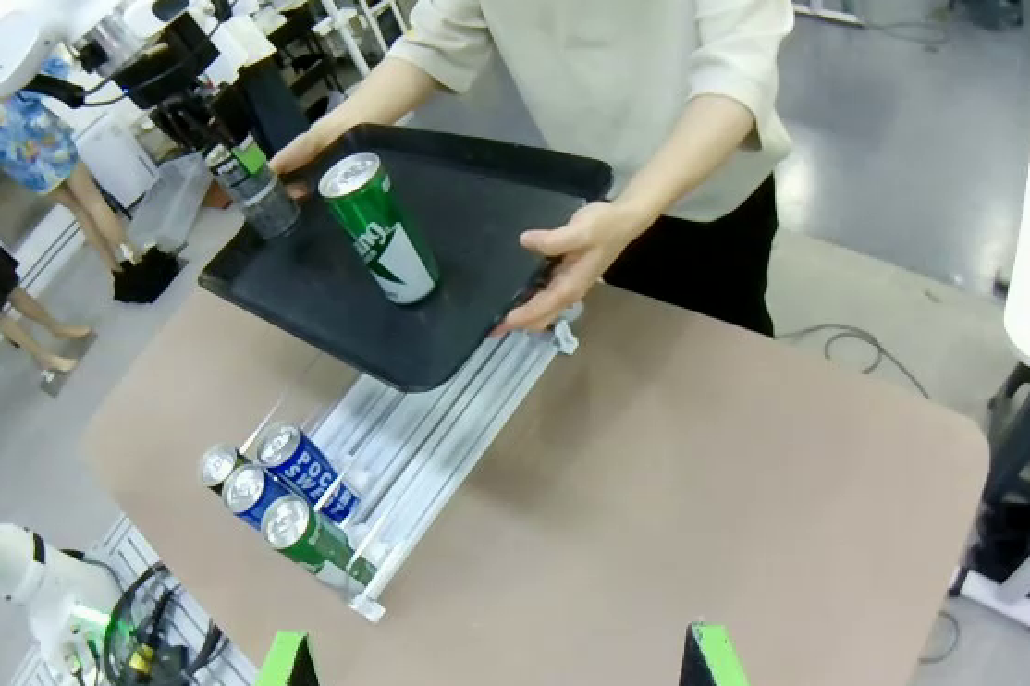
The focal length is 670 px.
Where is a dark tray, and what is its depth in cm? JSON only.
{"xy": [470, 191], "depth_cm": 66.5}
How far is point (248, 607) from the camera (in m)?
0.71
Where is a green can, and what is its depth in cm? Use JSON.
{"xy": [355, 187], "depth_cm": 50.9}
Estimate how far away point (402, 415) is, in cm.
77.3
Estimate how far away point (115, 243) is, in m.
2.69
